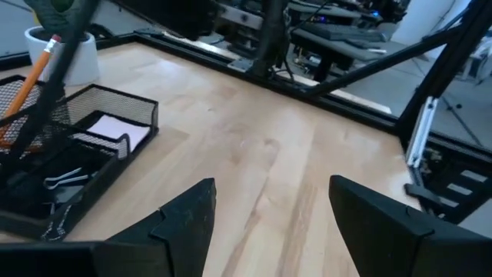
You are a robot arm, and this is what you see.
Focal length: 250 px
The side-to-side move that centers the gripper on the organizer at [44, 205] is 20.4 cm to the left.
According to the wrist camera, the organizer at [44, 205] sits relative to the claw's center line at 8.2 cm down.
Along the gripper's pointing direction, the organizer at [44, 205] lies ahead of the fingertips by 10.3 cm.
